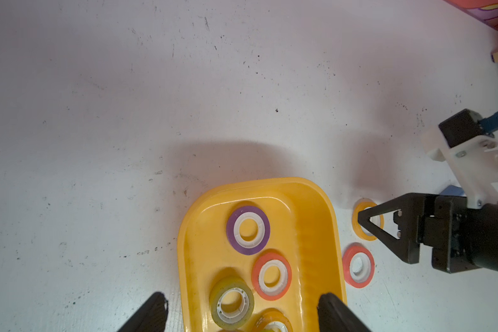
> I'm curious how wide the purple roll seen at (247, 247) is. Tell me briefly.
0.055 m or so.
> At what distance from the camera does the purple roll seen at (247, 247) appear? Tell me briefly.
0.255 m or so.
